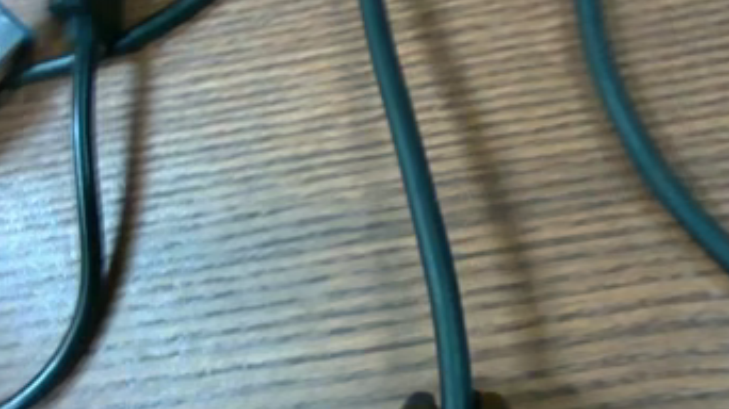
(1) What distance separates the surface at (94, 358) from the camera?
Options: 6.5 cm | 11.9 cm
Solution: 11.9 cm
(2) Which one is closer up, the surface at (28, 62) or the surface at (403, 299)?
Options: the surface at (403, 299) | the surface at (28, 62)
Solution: the surface at (403, 299)
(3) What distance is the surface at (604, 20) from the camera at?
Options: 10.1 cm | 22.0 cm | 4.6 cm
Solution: 10.1 cm
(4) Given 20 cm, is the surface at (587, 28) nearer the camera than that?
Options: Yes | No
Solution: Yes
